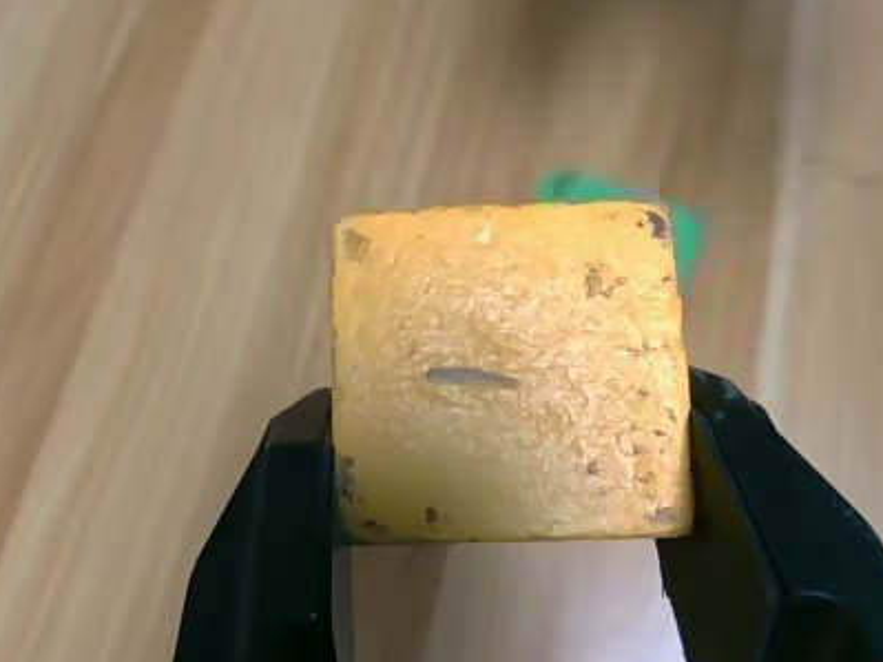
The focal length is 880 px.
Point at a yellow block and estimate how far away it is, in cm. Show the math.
Pixel: (514, 373)
Edge pixels: (333, 377), (687, 367)
Size in pixels = sqrt((687 - 333)^2 + (377 - 367)^2) = 354 px
Actual size ≈ 4.4 cm
Depth = focal length * actual size / size in pixels = 880 * 4.4 / 354 = 10.9 cm
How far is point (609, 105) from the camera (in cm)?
30.8
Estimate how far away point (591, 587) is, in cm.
25.1
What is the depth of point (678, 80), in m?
0.308
